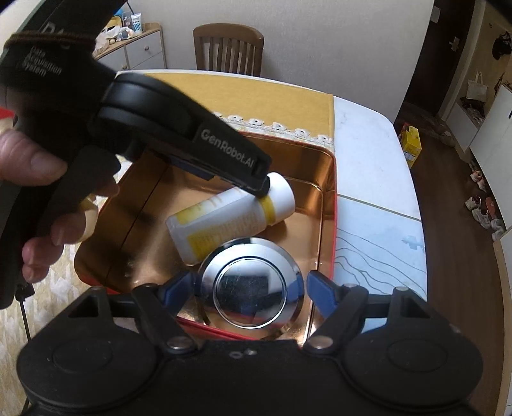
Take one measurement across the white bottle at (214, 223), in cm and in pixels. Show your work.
True span ≈ 10.9 cm
Opposite edges: (174, 244), (290, 187)
Apparent span = √((290 - 174)² + (244 - 187)²) = 129 px
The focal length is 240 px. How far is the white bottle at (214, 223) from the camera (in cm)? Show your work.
Distance = focal length · true span / apparent span = 240 · 10.9 / 129 = 20.3 cm
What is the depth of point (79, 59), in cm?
4.9
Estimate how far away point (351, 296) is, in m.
0.083
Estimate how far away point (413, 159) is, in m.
1.153
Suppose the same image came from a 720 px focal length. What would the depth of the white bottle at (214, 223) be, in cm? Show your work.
Distance = focal length · true span / apparent span = 720 · 10.9 / 129 = 60.8 cm
